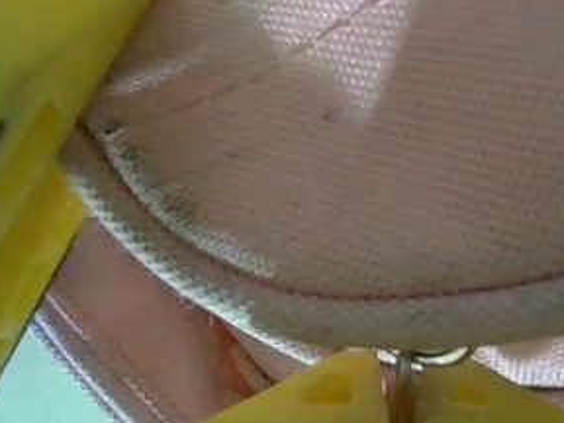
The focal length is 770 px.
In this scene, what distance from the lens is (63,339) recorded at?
13.9cm

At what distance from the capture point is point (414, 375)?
86 mm

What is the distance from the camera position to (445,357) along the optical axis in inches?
3.45

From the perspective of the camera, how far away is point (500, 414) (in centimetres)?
7.6

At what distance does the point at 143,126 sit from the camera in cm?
9.8

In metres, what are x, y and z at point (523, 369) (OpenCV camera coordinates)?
(0.034, 0.022, 0.109)

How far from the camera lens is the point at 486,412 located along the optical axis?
3.04 inches

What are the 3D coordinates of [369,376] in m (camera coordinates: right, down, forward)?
(0.010, 0.018, 0.087)

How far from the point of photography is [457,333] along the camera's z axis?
0.085 metres

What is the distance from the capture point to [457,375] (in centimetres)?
8.6

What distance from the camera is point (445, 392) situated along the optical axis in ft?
0.271

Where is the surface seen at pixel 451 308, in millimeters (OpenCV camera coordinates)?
(19, 11, 84)
